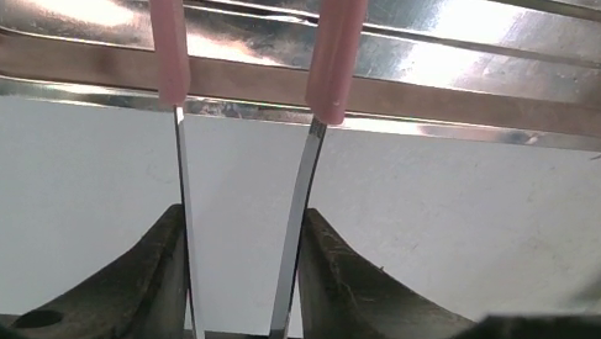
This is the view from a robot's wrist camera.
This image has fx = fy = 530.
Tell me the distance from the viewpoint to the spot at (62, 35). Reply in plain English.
From where the picture was taken, the spot at (62, 35) is about 17.7 cm away.
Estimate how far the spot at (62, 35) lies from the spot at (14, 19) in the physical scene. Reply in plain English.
The actual distance between the spot at (14, 19) and the spot at (62, 35) is close to 1.6 cm.
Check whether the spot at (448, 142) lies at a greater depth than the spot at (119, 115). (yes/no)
yes
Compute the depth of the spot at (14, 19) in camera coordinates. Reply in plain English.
The camera's distance to the spot at (14, 19) comes out to 16.8 cm.
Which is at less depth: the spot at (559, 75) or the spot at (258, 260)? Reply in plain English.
Of the spot at (559, 75) and the spot at (258, 260), the shallower in depth is the spot at (559, 75).
